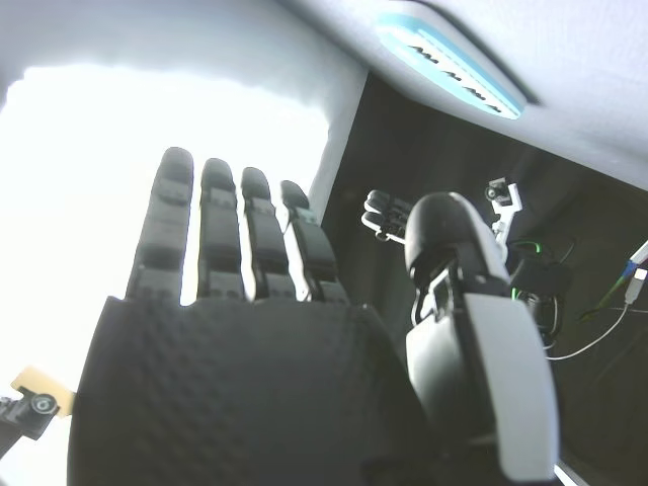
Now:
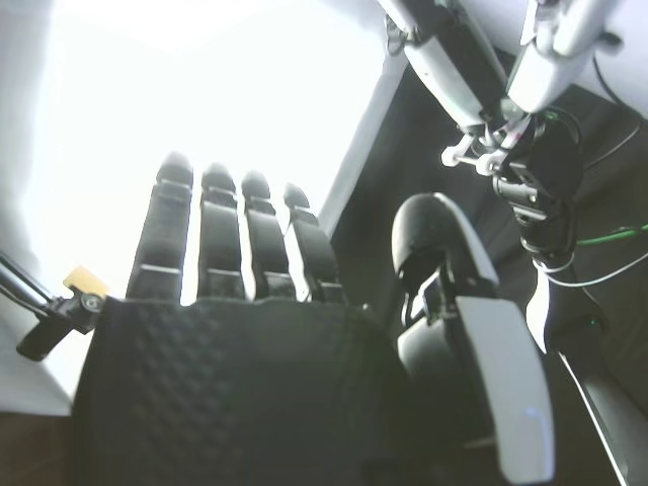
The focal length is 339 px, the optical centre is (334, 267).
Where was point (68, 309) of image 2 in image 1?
[17, 414]
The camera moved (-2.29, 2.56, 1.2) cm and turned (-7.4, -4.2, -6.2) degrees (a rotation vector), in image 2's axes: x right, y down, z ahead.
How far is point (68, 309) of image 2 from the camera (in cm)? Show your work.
In image 1: (17, 414)
Lens distortion: too large to triangulate
Depth ≈ 35.3 cm
